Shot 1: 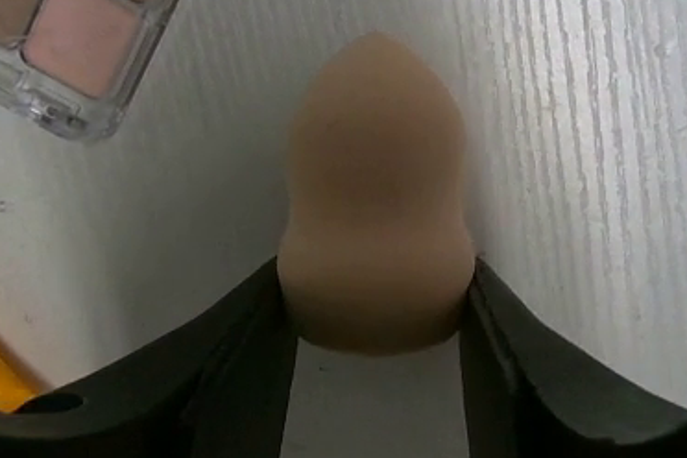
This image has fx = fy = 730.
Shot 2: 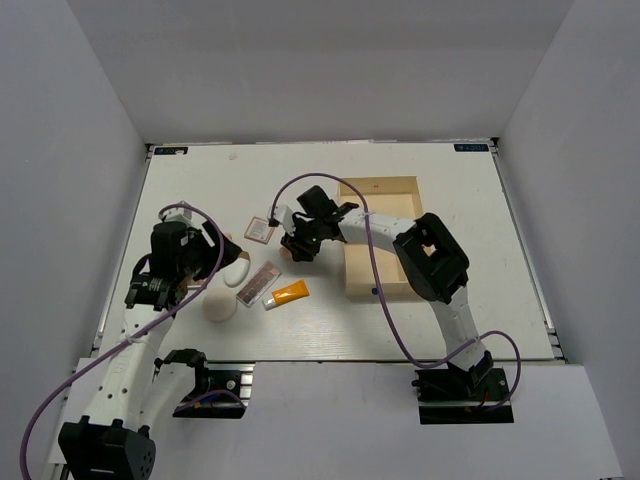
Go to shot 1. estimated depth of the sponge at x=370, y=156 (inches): 4.7
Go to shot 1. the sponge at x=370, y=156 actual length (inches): 2.3
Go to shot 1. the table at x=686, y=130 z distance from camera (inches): 5.7
